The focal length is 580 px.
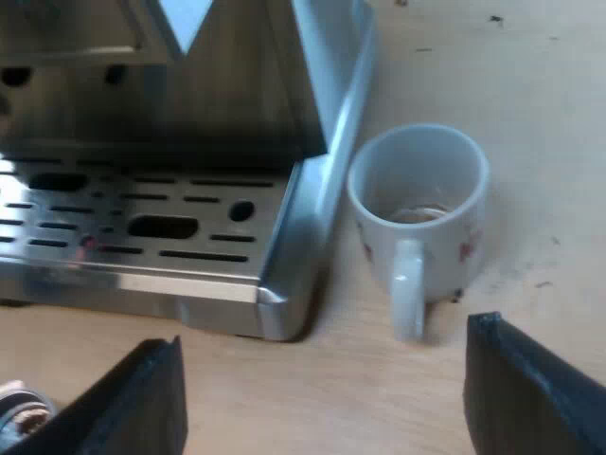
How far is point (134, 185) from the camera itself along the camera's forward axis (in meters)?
0.44

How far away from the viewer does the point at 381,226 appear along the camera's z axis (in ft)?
1.09

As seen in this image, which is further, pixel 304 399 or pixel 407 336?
pixel 304 399

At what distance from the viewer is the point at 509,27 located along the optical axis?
0.53 m

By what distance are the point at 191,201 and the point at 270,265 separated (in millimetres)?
88

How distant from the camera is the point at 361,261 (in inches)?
16.88

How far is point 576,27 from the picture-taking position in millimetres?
515

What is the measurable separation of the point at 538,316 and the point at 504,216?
0.08m

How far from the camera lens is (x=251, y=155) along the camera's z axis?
17.07 inches

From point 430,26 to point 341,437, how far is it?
1.287 feet

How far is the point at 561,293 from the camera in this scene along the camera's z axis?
1.255 ft

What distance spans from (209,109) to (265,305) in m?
0.15

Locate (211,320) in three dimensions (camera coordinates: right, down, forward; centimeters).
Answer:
(-6.8, 5.7, 39.5)

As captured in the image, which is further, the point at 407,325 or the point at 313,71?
the point at 313,71

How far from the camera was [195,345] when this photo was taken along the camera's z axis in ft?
1.38

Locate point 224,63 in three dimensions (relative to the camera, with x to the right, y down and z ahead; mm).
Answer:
(-56, -113, 377)

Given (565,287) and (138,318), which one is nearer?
(565,287)
